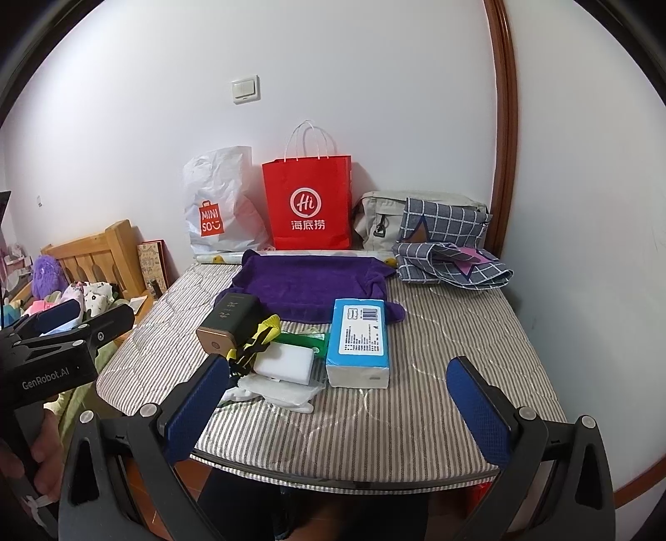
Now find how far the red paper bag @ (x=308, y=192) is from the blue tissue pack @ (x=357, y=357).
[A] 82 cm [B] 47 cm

[B] 47 cm

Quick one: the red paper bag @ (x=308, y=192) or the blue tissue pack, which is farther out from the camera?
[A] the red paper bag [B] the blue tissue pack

[A] the red paper bag

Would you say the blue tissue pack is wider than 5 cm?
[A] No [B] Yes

[B] Yes

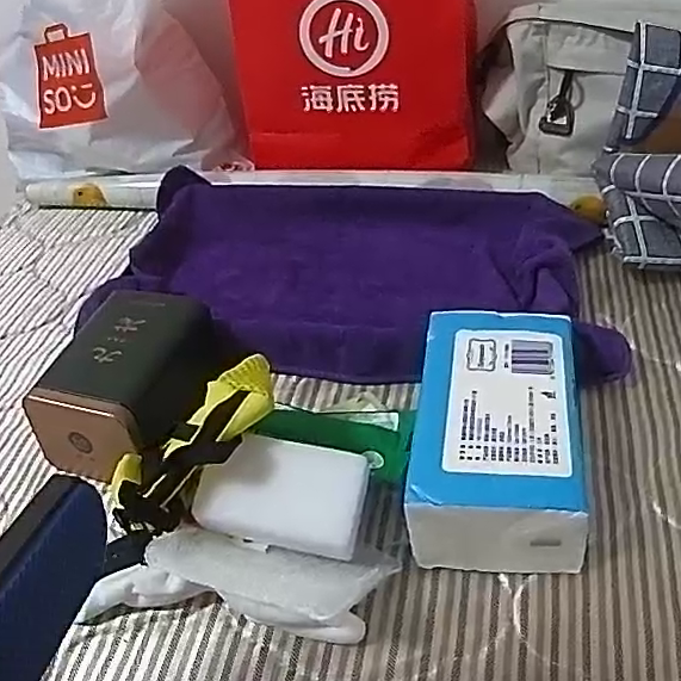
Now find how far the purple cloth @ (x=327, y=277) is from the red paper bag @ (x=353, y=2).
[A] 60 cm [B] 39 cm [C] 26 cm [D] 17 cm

[C] 26 cm

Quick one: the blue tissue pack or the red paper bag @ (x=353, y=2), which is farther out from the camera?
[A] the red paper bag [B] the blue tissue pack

[A] the red paper bag

